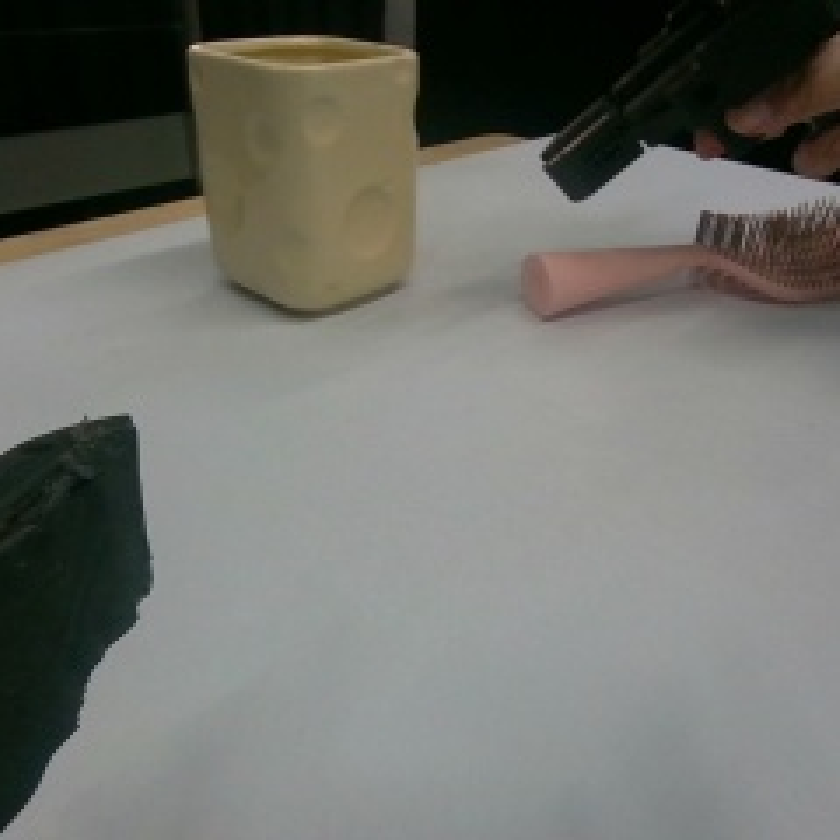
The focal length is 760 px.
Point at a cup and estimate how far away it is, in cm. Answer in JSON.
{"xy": [306, 96], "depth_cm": 30.0}
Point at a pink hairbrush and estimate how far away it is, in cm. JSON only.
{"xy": [799, 253], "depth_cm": 40.9}
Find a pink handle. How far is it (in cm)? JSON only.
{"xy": [568, 278], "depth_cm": 35.5}
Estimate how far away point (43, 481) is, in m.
0.077
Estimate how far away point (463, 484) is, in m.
0.256
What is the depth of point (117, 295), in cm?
37.2
